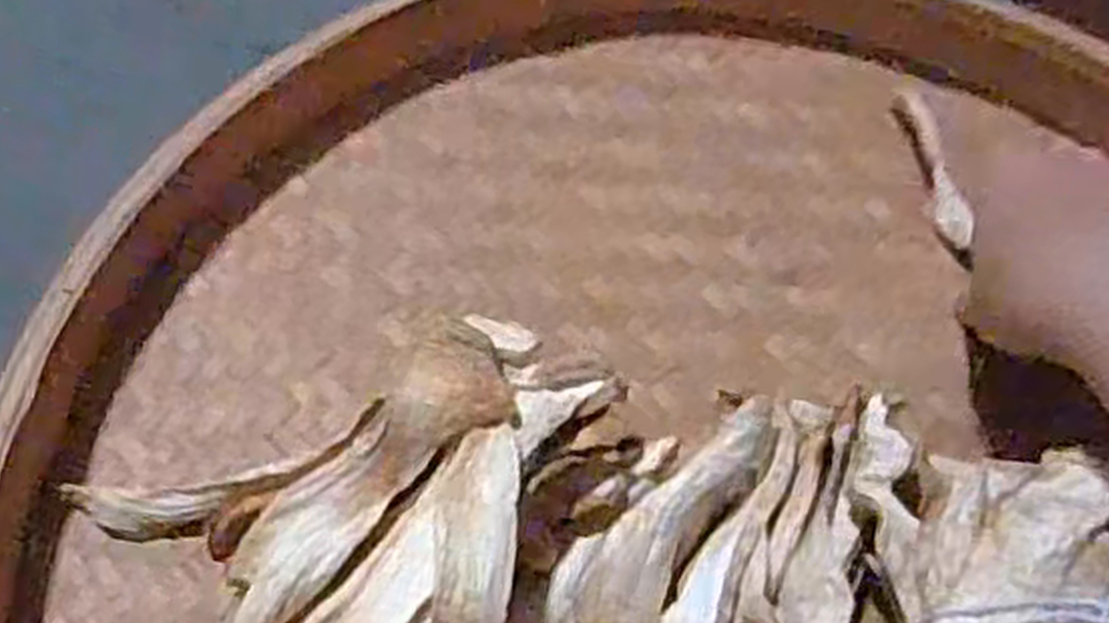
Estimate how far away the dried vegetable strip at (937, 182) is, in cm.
51.1
